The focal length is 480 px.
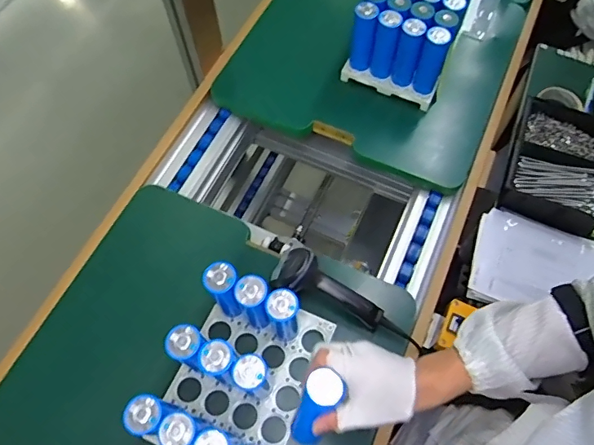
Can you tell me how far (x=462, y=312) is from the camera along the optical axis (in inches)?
28.31

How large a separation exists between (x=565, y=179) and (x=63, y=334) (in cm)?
86.1

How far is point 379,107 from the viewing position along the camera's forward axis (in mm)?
916

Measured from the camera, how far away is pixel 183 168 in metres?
0.88

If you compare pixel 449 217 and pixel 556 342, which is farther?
pixel 449 217

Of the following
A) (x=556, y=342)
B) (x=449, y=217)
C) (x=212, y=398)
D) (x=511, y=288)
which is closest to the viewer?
(x=556, y=342)

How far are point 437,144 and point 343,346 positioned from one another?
470 mm

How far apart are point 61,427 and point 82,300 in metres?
0.19

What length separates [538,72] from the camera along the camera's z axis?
91.1 cm

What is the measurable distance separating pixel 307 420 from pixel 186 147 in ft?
1.76

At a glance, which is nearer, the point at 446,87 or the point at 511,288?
the point at 511,288

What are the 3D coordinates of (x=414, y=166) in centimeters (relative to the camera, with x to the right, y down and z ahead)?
(21.6, -10.2, 86.3)

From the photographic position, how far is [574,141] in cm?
84.6

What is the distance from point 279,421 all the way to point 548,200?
56.7cm

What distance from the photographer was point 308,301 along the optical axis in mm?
722

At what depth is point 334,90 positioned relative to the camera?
94.1 cm

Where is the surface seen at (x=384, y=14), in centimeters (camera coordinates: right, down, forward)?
(14.6, -34.7, 78.9)

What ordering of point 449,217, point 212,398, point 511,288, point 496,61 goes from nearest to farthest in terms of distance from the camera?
point 212,398 → point 511,288 → point 449,217 → point 496,61

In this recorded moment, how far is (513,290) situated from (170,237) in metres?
0.57

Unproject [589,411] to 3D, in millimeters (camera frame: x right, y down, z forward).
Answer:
(219, 142, 345)

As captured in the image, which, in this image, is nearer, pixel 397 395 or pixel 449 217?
pixel 397 395

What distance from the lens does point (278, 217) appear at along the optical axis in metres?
1.39

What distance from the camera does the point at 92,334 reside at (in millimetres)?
782
